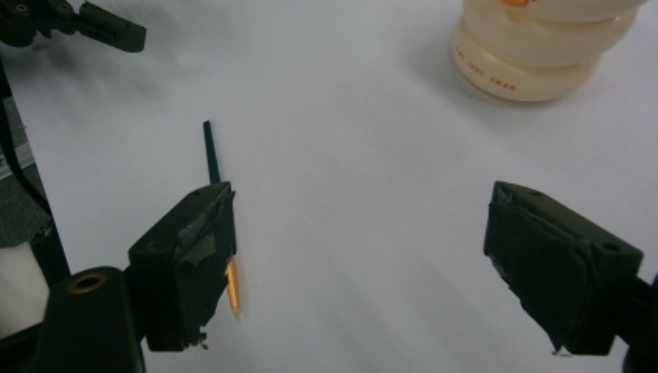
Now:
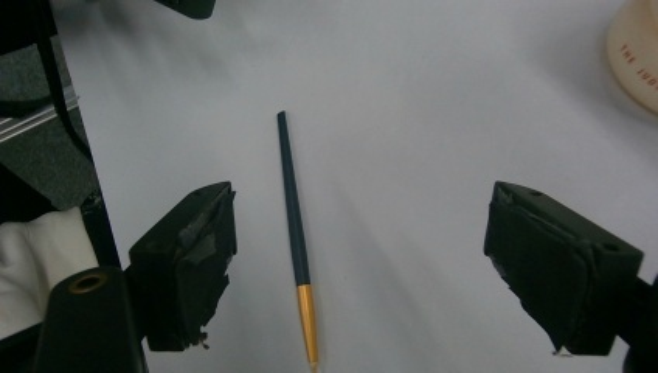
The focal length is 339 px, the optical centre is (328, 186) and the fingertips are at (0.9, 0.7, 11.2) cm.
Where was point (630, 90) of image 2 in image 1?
[471, 80]
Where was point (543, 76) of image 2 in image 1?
[411, 76]
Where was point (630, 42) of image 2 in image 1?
[460, 45]
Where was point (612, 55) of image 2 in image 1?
[453, 53]
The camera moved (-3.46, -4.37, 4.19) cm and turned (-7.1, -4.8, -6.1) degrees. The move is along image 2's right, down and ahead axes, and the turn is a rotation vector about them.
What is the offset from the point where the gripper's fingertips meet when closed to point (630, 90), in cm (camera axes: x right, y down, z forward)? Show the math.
In image 1: (471, 80)
Lens distortion: small
Without the rotation = (471, 80) rotated by (7.1, 4.8, 6.1) degrees = (527, 45)
Shift in x = 527 - 630 = -103 px
Pixels from centre = 527 - 328 = 199 px
Depth = (focal length · move right - pixels from centre · move ahead) / shift = (339 · (-3.46) - 199 · 4.19) / (-103) = (-1172.94 - 833.81) / (-103) = -2006.75 / (-103) = 19.5 cm
Right of the camera ≈ 17.6 cm
Down from the camera ≈ -5.5 cm
Offset = (right, down, depth) - fingertips = (17.6, -5.5, 19.5) - (0.9, 0.7, 11.2) = (16.7, -6.2, 8.3) cm
Would closing now pinch that exact spot? no
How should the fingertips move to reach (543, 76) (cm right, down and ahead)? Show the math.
In image 1: (411, 76)
Lens distortion: small
Without the rotation = (411, 76) rotated by (7.1, 4.8, 6.1) degrees = (461, 36)
Shift in x = 461 - 543 = -82 px
Pixels from centre = 461 - 328 = 133 px
Depth = (focal length · move right - pixels from centre · move ahead) / shift = (339 · (-3.46) - 133 · 4.19) / (-82) = (-1172.94 - 557.27) / (-82) = -1730.21 / (-82) = 21.1 cm
Right of the camera ≈ 13.6 cm
Down from the camera ≈ -6.9 cm
Offset = (right, down, depth) - fingertips = (13.6, -6.9, 21.1) - (0.9, 0.7, 11.2) = (12.7, -7.6, 9.9) cm
Would closing now pinch that exact spot? no
